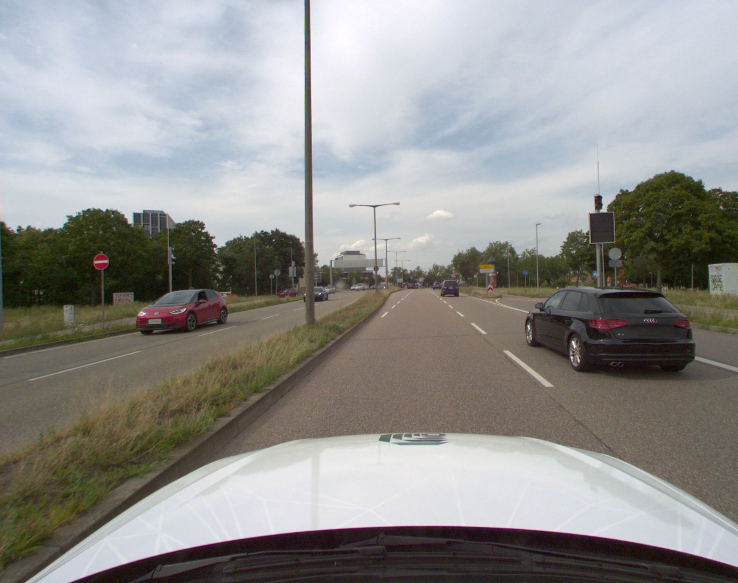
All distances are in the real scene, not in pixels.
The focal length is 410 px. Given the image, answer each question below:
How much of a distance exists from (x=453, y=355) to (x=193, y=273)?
67.0 metres

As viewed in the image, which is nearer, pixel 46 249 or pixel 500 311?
pixel 500 311

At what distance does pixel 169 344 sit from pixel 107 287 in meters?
58.6

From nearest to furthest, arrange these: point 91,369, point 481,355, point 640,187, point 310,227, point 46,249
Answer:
point 481,355 → point 91,369 → point 310,227 → point 640,187 → point 46,249

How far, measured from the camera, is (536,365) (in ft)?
22.9

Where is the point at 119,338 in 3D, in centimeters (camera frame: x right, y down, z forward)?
(-865, 160, 1528)

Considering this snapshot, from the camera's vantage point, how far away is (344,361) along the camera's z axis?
26.2 feet

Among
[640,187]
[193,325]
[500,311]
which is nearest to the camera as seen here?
[193,325]

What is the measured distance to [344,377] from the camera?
261 inches

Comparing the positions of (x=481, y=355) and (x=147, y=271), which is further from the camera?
(x=147, y=271)

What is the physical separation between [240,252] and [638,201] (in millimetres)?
59091

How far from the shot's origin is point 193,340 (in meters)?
13.0

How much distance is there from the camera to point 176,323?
15.7 metres

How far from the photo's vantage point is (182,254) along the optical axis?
188ft

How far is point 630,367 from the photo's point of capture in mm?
5353

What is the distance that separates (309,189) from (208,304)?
8.82 m

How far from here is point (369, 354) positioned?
8592mm

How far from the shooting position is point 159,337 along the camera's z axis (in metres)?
14.5

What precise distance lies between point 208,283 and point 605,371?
222 feet

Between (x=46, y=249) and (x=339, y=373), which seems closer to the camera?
(x=339, y=373)

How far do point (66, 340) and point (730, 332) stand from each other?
20.1 meters

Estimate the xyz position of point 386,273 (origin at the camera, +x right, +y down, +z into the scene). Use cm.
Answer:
(370, -354, 7965)

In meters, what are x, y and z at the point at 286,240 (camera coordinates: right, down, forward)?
(-15.34, -9.65, 79.14)
